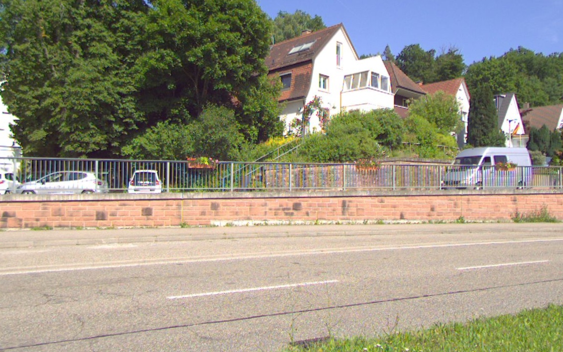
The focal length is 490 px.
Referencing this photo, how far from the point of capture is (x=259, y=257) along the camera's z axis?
33.3 feet

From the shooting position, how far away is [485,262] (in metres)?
10.1

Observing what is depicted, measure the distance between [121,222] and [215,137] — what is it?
10.5 meters

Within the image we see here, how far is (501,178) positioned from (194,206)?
46.2ft

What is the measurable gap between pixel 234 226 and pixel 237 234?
1.37 m

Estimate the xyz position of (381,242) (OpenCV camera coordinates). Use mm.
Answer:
(2623, 1694, 13269)

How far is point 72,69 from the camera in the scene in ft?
87.2

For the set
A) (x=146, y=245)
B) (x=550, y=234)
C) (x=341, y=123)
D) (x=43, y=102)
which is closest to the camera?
(x=146, y=245)

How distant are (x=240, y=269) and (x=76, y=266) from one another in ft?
9.30

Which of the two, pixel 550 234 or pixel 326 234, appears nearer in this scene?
pixel 326 234

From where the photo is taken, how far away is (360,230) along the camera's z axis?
52.3ft

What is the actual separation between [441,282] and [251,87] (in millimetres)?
25771

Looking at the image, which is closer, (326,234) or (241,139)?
(326,234)

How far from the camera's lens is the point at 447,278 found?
27.4 feet

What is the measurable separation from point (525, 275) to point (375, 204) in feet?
35.7

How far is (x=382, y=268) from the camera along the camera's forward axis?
29.7ft

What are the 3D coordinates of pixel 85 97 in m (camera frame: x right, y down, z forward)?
(-10.64, -4.10, 26.18)

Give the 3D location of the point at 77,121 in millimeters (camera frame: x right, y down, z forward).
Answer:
(-11305, -2883, 26675)

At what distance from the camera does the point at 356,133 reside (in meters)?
27.4

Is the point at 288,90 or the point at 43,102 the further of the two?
the point at 288,90

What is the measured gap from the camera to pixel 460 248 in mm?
12501

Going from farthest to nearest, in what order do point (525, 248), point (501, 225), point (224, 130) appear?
point (224, 130)
point (501, 225)
point (525, 248)

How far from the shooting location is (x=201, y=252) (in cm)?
1038
